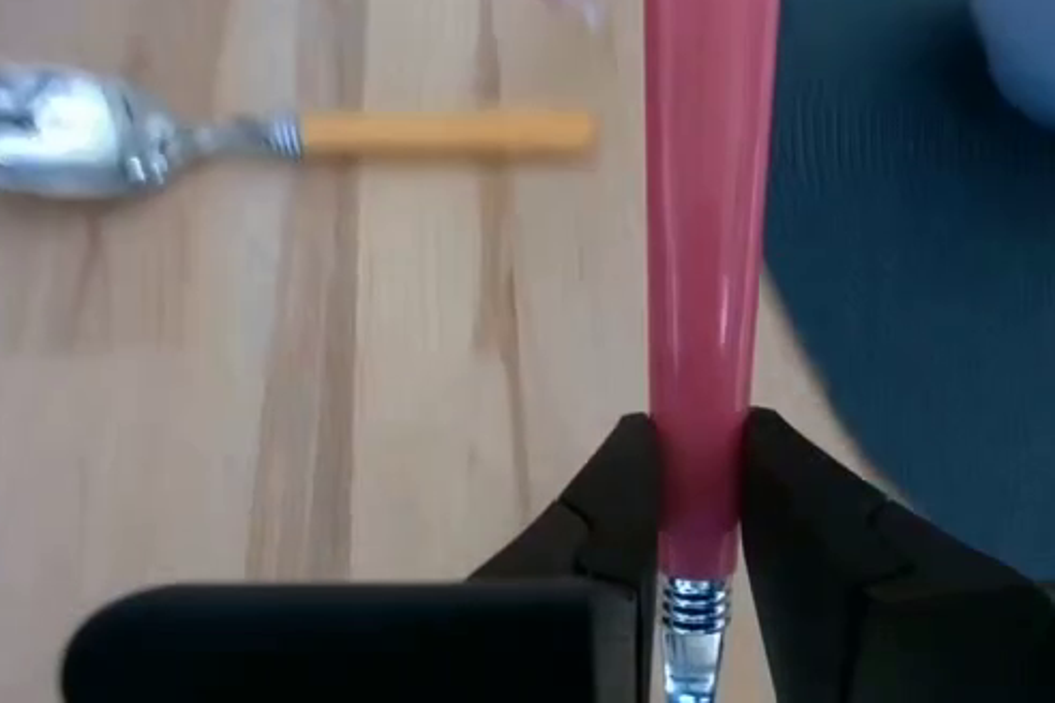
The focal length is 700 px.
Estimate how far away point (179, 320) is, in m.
0.195
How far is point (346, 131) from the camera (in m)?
0.223
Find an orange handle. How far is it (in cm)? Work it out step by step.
Position in the image: (489, 133)
Edges: (303, 135), (595, 135)
Apparent size = 595 - 303 = 292 px
Physical size: about 9.6 cm
Distance = focal length * physical size / apparent size = 700 * 9.6 / 292 = 23.0 cm
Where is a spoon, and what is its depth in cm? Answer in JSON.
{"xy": [52, 131], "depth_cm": 18.9}
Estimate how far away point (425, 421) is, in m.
0.198
